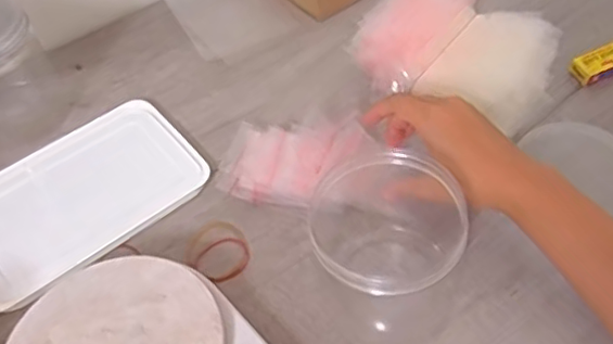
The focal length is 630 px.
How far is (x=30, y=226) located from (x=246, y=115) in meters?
0.198

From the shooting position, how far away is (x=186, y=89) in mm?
602

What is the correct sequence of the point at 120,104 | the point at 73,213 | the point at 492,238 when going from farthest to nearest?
the point at 120,104 > the point at 73,213 > the point at 492,238

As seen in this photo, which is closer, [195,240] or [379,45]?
[195,240]

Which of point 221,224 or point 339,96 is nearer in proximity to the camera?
point 221,224

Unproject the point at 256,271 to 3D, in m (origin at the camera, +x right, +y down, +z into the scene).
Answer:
(-0.036, 0.073, 0.472)

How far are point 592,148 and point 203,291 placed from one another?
1.077 ft

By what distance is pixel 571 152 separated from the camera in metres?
0.504

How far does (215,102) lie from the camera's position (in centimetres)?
58.9

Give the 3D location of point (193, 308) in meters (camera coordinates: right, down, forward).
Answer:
(-0.072, 0.088, 0.418)

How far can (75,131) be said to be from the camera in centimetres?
57.7

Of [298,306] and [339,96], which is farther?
[339,96]

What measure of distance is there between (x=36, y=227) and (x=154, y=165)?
0.336 ft

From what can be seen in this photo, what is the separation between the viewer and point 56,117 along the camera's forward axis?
595mm

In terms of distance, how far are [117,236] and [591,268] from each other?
1.132 ft

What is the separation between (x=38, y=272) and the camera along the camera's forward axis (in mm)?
494

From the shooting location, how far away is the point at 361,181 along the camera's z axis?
0.502 m

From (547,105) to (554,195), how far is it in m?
0.174

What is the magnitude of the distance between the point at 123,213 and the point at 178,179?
0.050 metres

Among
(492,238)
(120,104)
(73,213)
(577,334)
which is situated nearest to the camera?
(577,334)

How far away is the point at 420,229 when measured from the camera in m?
0.480

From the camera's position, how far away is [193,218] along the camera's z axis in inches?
20.04

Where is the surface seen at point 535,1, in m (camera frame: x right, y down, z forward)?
(0.245, -0.182, 0.651)
